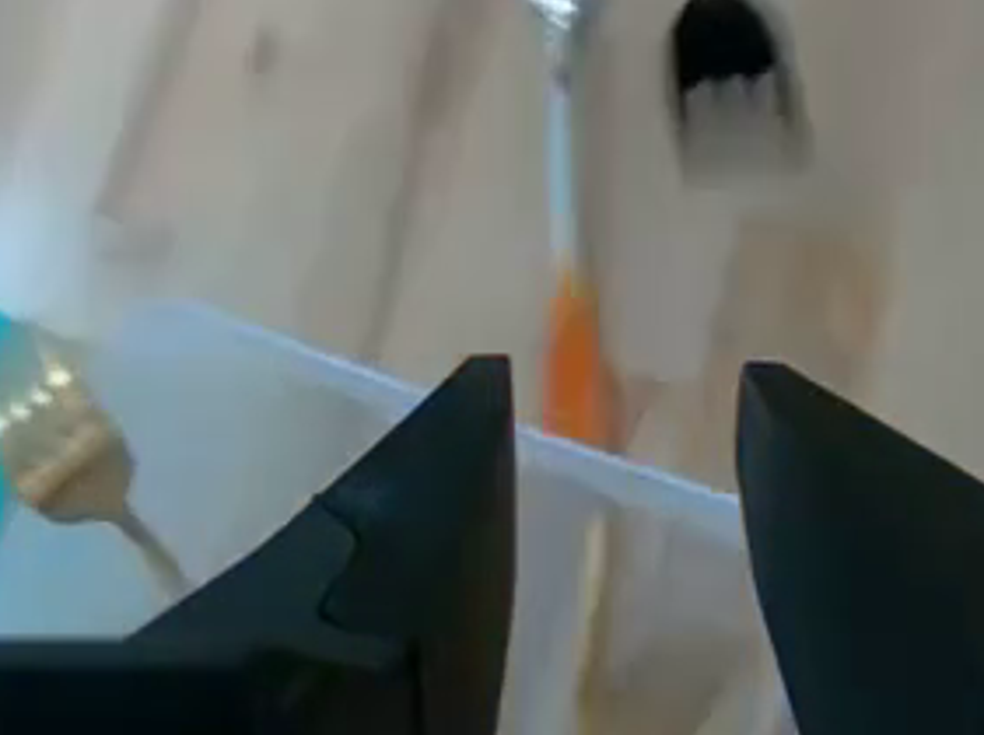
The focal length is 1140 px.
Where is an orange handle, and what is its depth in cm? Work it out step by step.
Position in the image: (579, 390)
Edge pixels: (579, 278), (579, 442)
Span in pixels = 442 - 278 = 164 px
True span ≈ 4.6 cm
Distance from the camera = focal length * true span / span in pixels = 1140 * 4.6 / 164 = 32.0 cm
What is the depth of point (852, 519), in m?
0.077
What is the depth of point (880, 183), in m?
0.305
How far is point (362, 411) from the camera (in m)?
0.333
